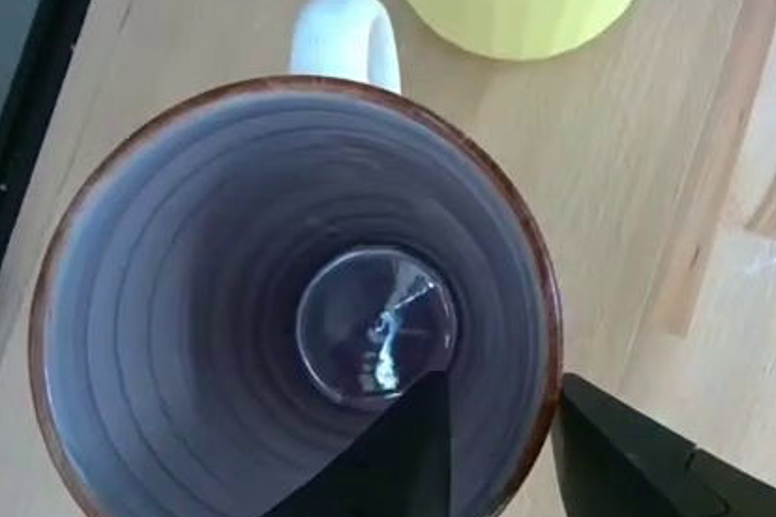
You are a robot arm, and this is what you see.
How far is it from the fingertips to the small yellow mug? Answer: 11.8 centimeters
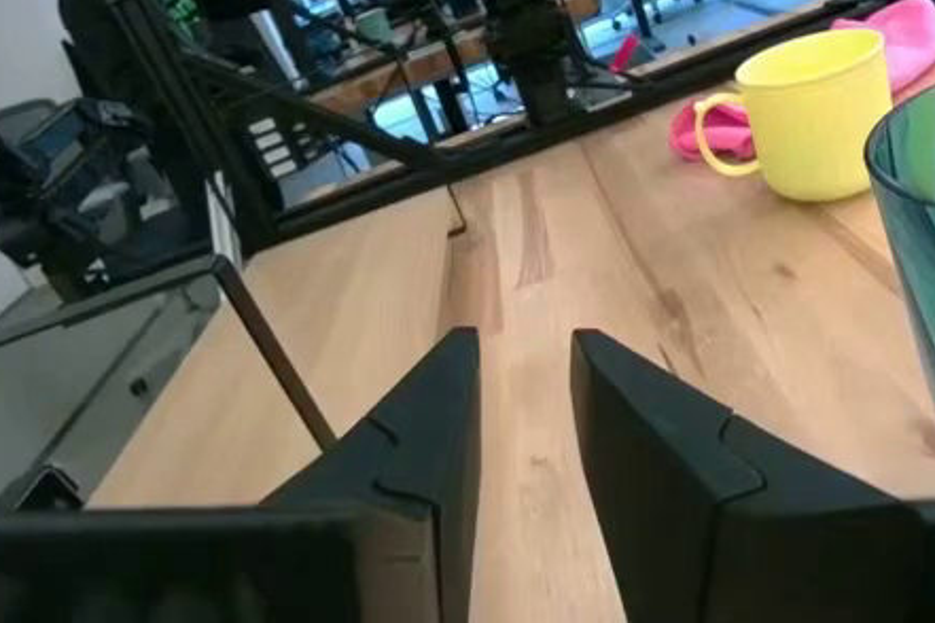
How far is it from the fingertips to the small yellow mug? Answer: 38.3 centimeters
